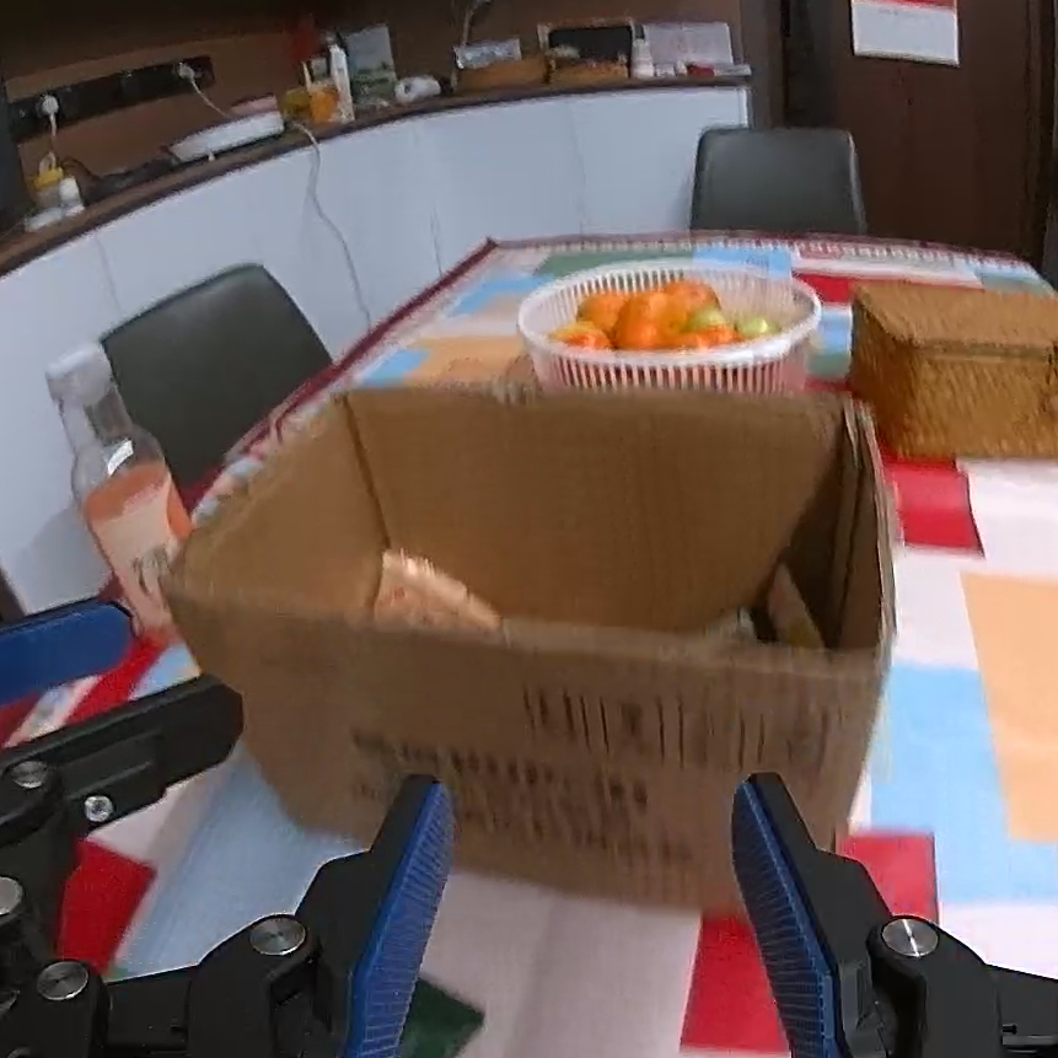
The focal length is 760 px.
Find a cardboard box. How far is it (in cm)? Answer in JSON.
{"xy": [596, 731], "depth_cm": 20.7}
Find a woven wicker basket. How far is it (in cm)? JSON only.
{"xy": [959, 371], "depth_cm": 47.0}
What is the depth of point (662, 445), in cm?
30.6
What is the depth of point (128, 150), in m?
1.286
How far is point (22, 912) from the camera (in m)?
0.074
